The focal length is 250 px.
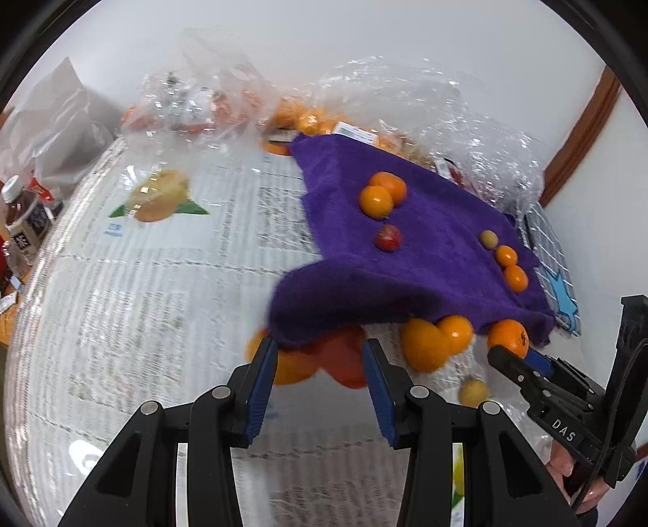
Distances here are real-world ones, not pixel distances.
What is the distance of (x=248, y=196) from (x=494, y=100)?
1.784ft

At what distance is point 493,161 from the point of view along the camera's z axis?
0.335m

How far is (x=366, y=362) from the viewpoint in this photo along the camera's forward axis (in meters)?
0.105

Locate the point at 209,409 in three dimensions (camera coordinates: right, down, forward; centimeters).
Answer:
(-3.4, 4.1, 6.5)

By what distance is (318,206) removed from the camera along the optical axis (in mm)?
188

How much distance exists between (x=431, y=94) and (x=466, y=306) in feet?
1.222

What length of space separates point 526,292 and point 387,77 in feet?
1.266

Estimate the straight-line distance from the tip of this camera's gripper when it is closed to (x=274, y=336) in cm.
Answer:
2.7

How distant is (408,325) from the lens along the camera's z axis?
0.172 m

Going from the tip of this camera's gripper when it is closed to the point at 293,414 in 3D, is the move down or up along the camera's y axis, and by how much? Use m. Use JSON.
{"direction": "down", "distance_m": 0.040}

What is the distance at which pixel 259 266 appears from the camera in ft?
0.563

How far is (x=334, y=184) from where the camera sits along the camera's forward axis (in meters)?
0.191

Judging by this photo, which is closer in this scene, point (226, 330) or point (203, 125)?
point (226, 330)

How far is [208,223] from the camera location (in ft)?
0.579

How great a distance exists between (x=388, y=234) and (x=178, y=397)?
0.195m

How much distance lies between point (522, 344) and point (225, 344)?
0.220 metres

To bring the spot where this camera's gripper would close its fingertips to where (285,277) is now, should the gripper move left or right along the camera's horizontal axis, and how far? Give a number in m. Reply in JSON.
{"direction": "left", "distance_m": 0.020}

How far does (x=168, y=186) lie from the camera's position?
180 mm

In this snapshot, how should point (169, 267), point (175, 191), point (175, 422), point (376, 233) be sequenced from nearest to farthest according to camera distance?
point (175, 422) < point (169, 267) < point (175, 191) < point (376, 233)

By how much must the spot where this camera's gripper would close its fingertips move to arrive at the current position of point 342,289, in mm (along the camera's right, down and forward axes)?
(13, -30, 11)

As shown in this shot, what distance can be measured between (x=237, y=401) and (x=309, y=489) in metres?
0.084

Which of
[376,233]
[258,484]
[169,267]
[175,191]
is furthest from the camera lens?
[376,233]

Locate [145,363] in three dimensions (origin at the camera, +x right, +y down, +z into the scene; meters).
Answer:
(-0.099, 0.047, 0.111)

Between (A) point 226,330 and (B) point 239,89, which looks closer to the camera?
(A) point 226,330

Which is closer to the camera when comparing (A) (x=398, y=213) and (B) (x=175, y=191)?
(B) (x=175, y=191)

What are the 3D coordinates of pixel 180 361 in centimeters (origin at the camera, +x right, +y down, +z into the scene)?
(-7.8, 4.5, 12.0)

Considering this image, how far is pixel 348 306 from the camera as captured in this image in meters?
0.149
